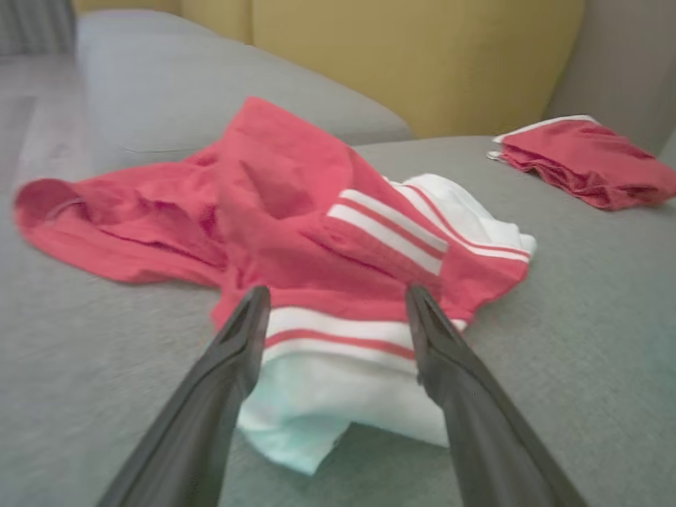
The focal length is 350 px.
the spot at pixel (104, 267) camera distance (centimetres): 19.0
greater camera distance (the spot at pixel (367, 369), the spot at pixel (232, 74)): spot at pixel (232, 74)
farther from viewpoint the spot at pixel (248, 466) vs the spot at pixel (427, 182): spot at pixel (427, 182)
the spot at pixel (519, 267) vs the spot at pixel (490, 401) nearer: spot at pixel (490, 401)
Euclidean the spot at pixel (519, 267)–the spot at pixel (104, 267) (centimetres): 23.0
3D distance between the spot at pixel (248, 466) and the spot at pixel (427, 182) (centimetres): 23.7
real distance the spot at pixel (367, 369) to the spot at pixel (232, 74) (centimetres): 76.8
